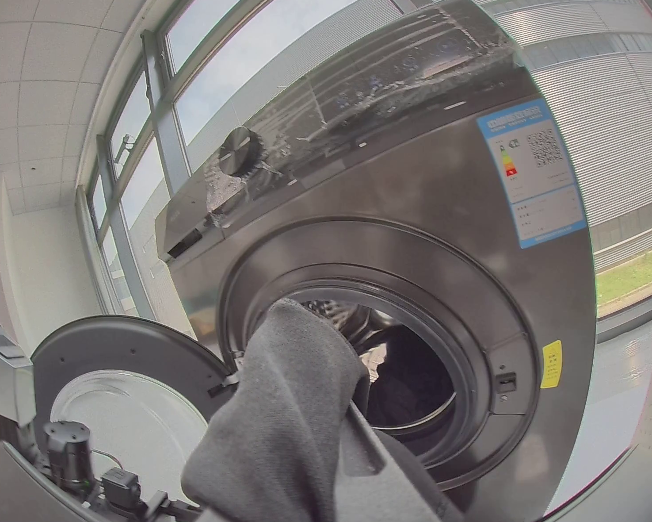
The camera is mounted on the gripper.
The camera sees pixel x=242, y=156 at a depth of 0.229 m.
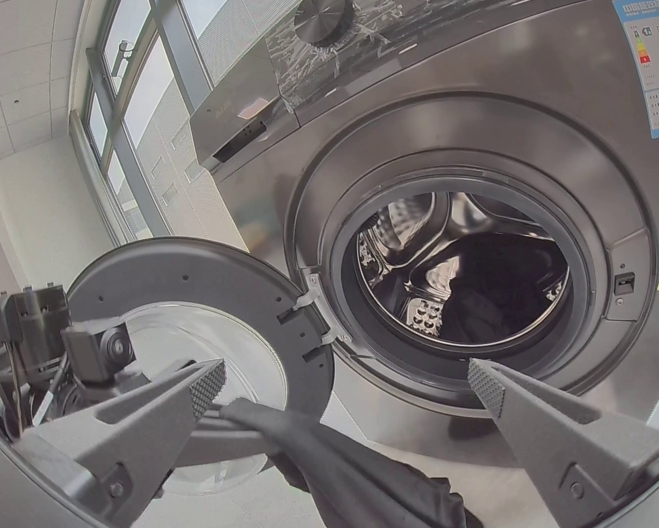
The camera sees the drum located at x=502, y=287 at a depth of 0.490 m.
